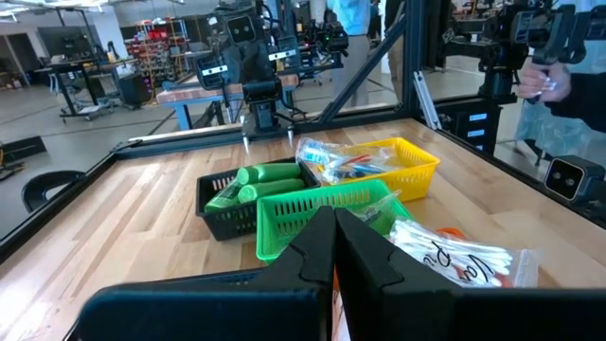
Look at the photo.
### Guess how far the spot at 398,225 is from the lens. Give it in millimetres.
265 mm

### Find the distance between the spot at 28,153 and the camera. Give it in millimetres.
3614 mm

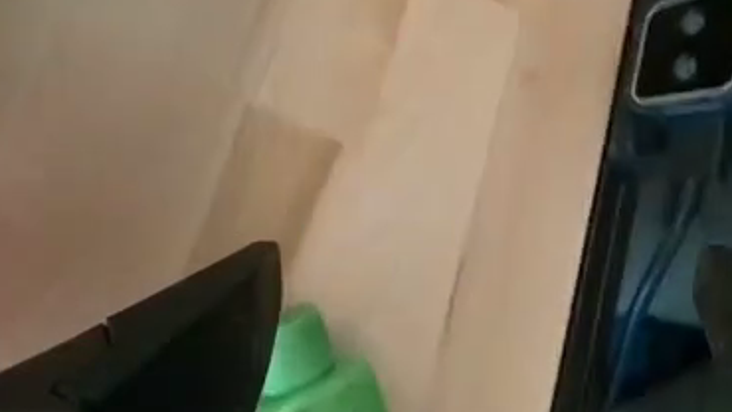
### Guess how far the spot at 412,274 is from the lens. Give it in millimetres.
212 mm

### Find the distance between the spot at 198,309 and the camera. Give it in millimetres.
81 mm

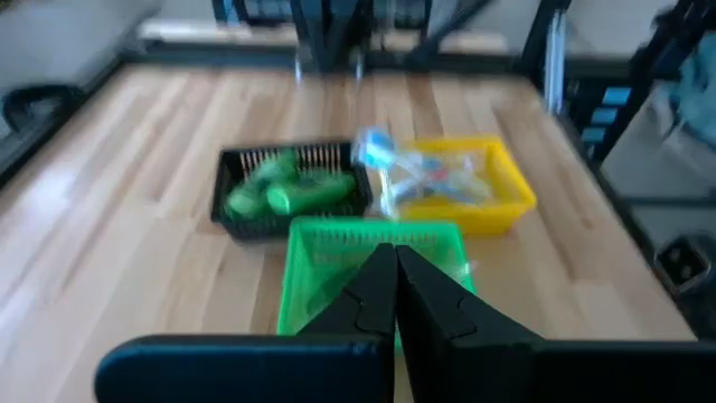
### Guess how far the spot at 594,286 is from the lens. Give it in millimetres.
365 mm

### Find the distance between the spot at 114,258 and the camera. Give it in millimetres.
365 mm

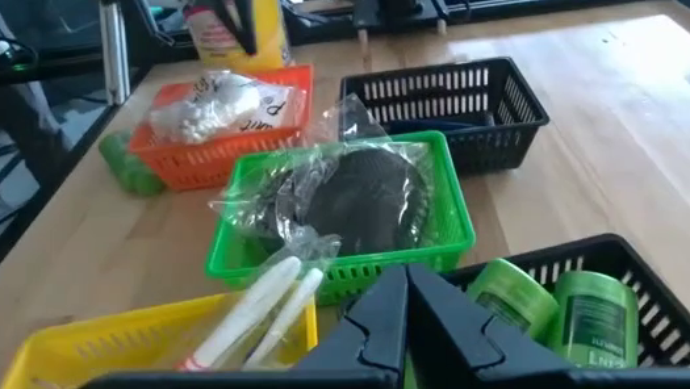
### Guess how far the spot at 506,263 is from the lens. Give it in millimetres.
201 mm

### Find the distance between the spot at 46,264 and the camera. Give it in millimetres.
353 mm

